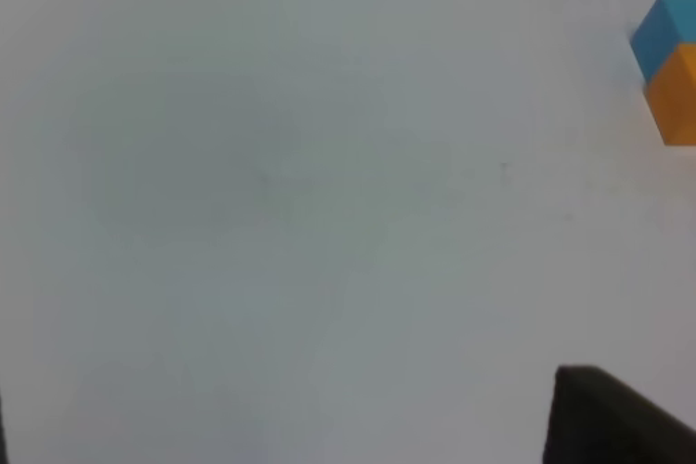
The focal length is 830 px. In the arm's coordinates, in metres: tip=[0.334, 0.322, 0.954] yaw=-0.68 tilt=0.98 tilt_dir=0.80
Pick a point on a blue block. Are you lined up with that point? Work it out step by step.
Blue block: pixel (666, 31)
Going straight down, the gripper lands: below the picture
Offset right in the picture ≈ 0.256 m
Offset up in the picture ≈ 0.292 m
Picture right, in the arm's axes = (cos(yaw), sin(yaw)) = (cos(-0.68), sin(-0.68)) = (0.778, -0.629)
Picture up, in the arm's axes = (-sin(yaw), cos(yaw)) = (0.629, 0.778)
Move = offset right × picture right + offset up × picture up = 0.256 × (0.778, -0.629) + 0.292 × (0.629, 0.778) = (0.383, 0.066) m
New position = tip + move = (0.334, 0.322) + (0.383, 0.066) = (0.717, 0.388) m
Distance to move = √(0.383² + 0.066²) = 0.389 m
Lined up (within 0.02 m)? 0.389 ≥ 0.02, so no
